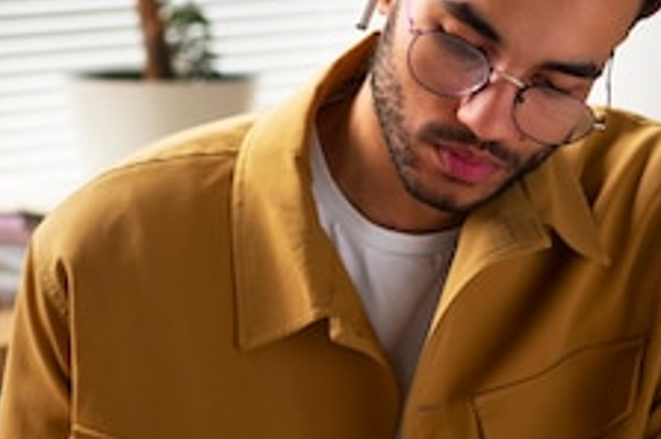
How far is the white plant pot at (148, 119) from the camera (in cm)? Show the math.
Endpoints: (69, 125), (255, 101)
Real span ≈ 22.4 cm
Span in pixels = √((255 - 69)² + (125 - 101)²) = 188 px
Focal length ≈ 2550 px
Depth = focal length · real span / span in pixels = 2550 · 22.4 / 188 = 303.8 cm
